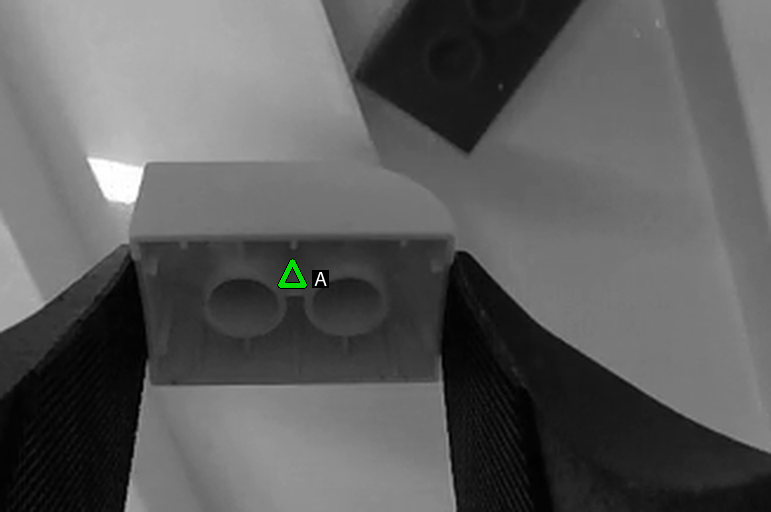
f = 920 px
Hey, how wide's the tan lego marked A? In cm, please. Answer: 5
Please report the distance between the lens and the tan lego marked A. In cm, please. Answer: 14
